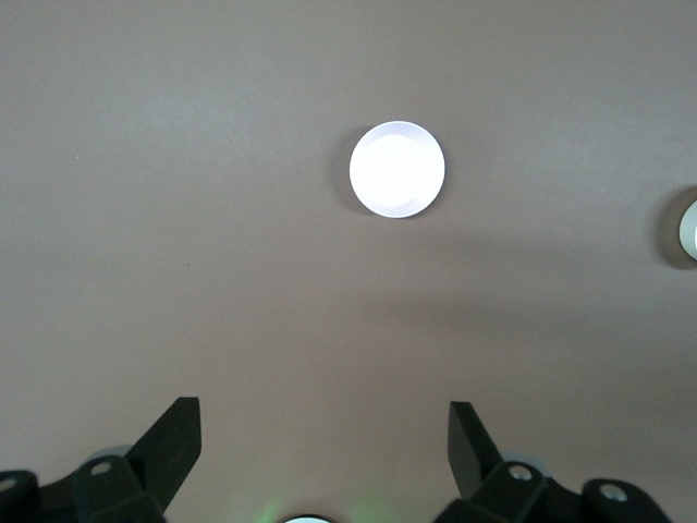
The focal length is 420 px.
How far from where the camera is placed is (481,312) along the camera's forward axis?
60.4 cm

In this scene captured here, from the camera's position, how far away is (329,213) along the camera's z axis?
582 mm

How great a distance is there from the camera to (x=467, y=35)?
0.535 metres

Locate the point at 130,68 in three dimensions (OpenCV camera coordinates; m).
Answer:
(-0.290, -0.259, 0.547)

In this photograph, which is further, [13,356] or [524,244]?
[13,356]

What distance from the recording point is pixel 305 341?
61.7cm

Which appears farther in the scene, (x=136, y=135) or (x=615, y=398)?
(x=615, y=398)

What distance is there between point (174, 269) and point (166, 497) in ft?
1.690

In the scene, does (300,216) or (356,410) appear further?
(356,410)

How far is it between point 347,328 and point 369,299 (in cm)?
5.4

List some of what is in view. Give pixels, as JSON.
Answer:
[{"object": "white bowl", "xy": [688, 231]}]

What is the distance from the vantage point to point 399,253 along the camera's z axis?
0.591 meters

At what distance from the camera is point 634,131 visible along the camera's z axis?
554 millimetres

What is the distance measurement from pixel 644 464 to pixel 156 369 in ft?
2.483

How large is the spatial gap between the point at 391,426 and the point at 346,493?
0.449 feet

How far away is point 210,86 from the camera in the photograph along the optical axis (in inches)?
21.66

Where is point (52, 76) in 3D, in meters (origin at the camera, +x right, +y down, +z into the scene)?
(-0.393, -0.249, 0.550)

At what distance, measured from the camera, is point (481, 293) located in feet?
1.966
